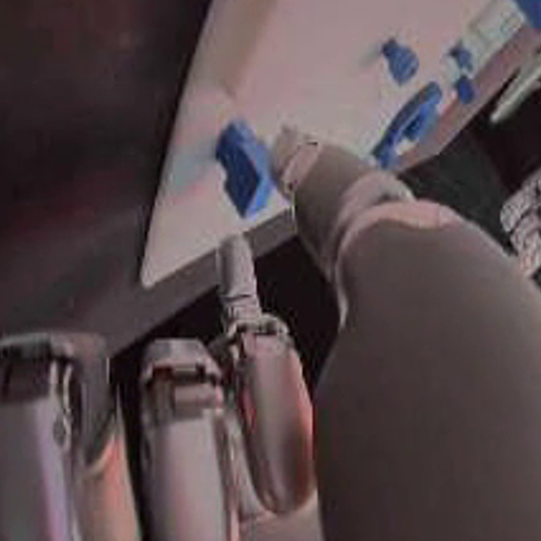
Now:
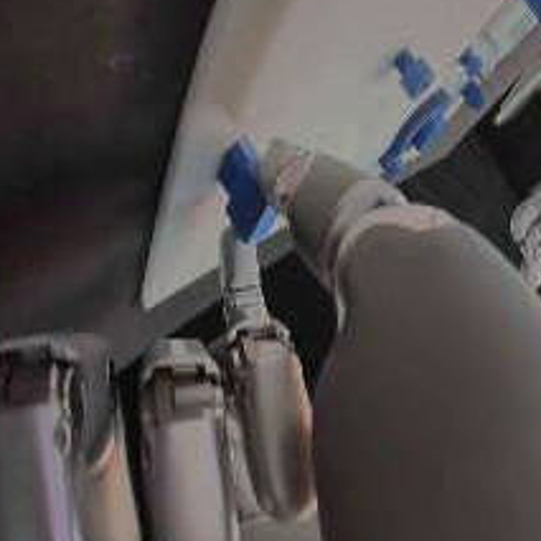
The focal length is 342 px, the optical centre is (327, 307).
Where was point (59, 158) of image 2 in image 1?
[67, 132]
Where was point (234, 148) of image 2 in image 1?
[231, 127]
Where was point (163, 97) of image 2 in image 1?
[165, 78]
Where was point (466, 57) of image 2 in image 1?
[456, 50]
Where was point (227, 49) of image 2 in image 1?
[225, 34]
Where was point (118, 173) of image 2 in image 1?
[120, 150]
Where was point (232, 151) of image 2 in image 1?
[228, 129]
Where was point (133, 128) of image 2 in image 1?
[136, 106]
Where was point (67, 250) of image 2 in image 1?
[70, 223]
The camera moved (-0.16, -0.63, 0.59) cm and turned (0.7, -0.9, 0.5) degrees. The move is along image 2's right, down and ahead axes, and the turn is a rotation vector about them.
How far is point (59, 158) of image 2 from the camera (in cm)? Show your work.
In image 1: (67, 132)
Lens distortion: too large to triangulate
Estimated depth ≈ 7.0 cm
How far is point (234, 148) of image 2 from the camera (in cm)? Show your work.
In image 1: (231, 127)
Lens distortion: too large to triangulate
Estimated depth ≈ 11.4 cm
